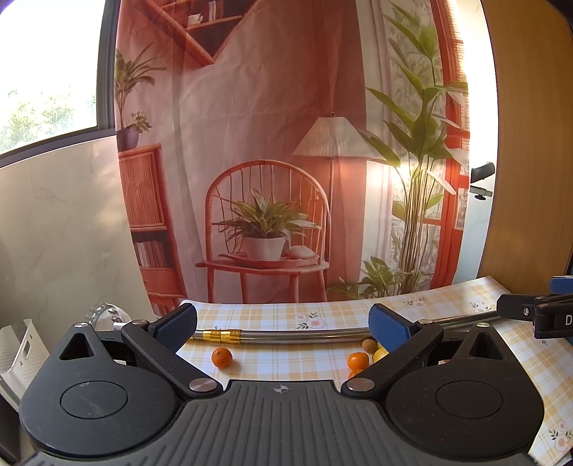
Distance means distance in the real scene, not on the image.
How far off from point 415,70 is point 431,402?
89.8 centimetres

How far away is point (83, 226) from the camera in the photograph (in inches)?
37.32

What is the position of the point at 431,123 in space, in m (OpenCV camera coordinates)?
(0.471, -0.374, 0.687)

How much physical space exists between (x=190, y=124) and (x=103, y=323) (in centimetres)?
63.0

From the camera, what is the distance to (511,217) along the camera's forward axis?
569mm

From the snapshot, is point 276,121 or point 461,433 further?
point 276,121

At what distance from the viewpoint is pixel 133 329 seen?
0.086 meters

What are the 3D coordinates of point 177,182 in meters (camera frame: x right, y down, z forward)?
(-0.345, -0.197, 0.831)

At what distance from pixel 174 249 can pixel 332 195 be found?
0.581 metres

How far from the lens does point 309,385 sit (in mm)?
61

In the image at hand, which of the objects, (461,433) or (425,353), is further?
(425,353)

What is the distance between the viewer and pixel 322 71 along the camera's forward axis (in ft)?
2.191

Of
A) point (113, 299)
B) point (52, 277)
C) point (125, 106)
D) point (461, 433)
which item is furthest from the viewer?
point (113, 299)

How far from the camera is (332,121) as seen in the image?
2.370 feet

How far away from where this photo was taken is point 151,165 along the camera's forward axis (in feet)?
2.660

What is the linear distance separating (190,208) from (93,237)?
0.559 meters

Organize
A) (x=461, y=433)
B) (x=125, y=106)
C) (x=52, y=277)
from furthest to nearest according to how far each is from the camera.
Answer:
(x=52, y=277), (x=125, y=106), (x=461, y=433)

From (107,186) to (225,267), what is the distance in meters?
0.654

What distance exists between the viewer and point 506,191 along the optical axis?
0.565 meters

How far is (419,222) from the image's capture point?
810 mm

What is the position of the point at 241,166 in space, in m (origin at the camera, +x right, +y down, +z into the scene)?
(-0.123, -0.233, 0.799)

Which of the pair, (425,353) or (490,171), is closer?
(425,353)

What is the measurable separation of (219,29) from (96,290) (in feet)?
3.956
